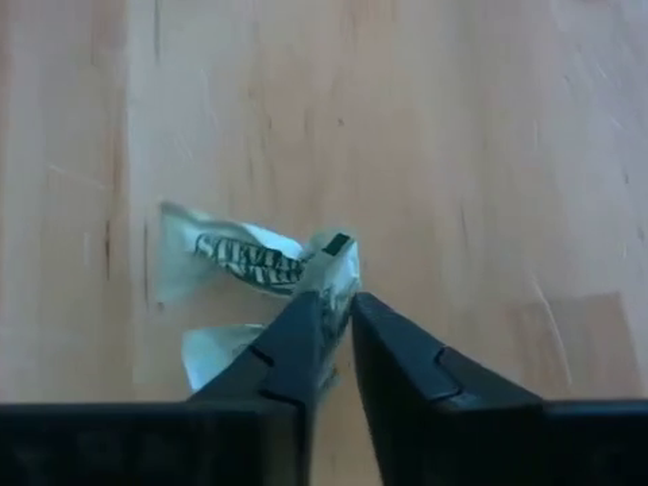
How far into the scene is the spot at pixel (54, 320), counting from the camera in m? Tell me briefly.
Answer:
It's 0.131 m away.
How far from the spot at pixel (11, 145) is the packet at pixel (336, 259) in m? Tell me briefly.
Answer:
About 0.121 m.
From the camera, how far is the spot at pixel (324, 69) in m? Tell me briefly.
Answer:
Roughly 0.137 m from the viewpoint.
